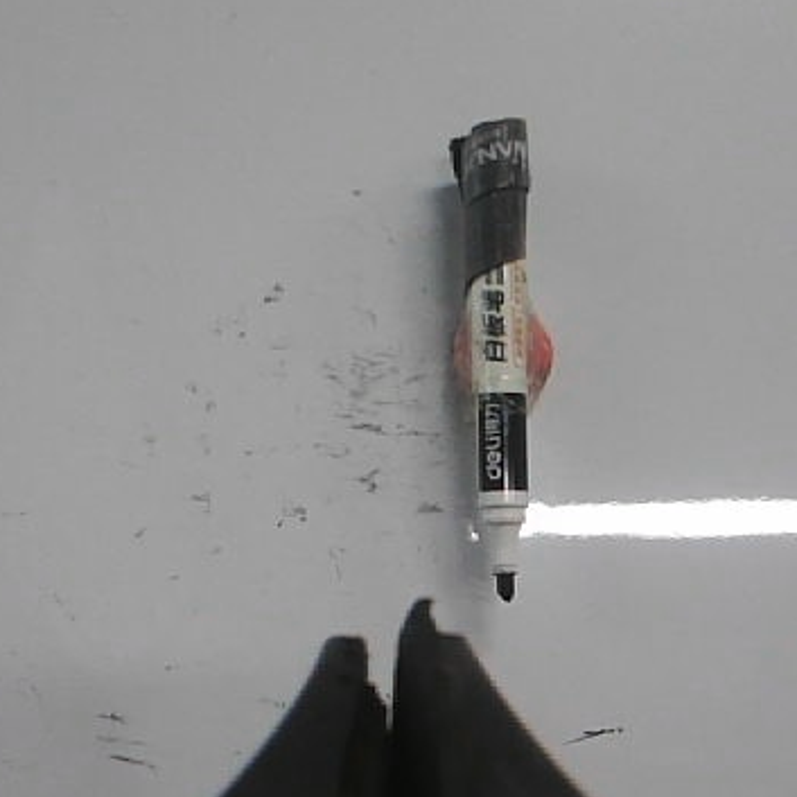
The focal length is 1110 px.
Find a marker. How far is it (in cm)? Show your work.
Pixel: (493, 156)
Edges: (487, 121), (513, 595)
Span in the image = sqrt((513 - 487)^2 + (595 - 121)^2) = 475 px
Actual span: about 13.4 cm
Depth = focal length * actual span / span in the image = 1110 * 13.4 / 475 = 31.3 cm
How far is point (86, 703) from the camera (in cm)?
32.9
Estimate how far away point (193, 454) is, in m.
0.336
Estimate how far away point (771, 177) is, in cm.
34.5
